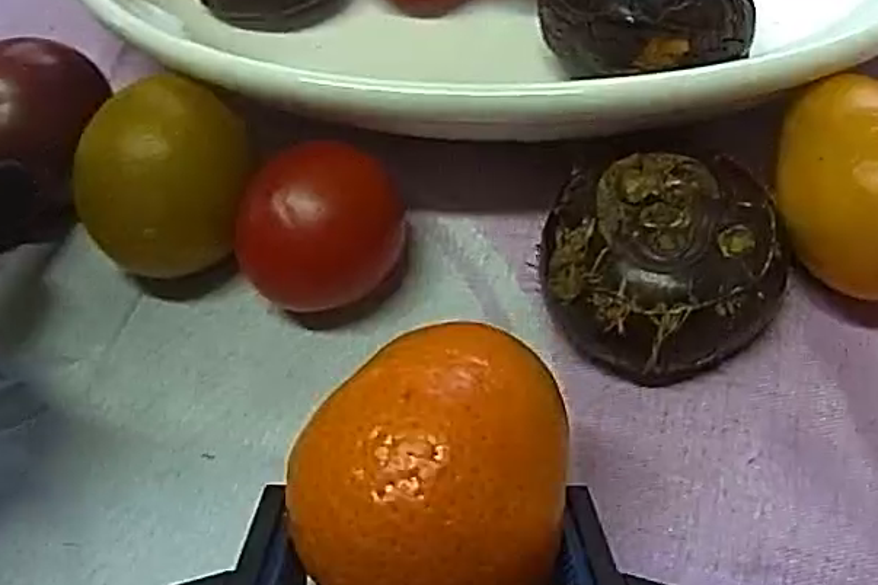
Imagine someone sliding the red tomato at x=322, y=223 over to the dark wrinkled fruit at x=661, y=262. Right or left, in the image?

right

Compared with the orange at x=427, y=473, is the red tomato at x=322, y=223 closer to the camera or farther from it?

farther

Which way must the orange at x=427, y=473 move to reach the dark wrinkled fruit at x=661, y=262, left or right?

right

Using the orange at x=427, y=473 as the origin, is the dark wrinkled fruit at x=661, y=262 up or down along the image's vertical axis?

up

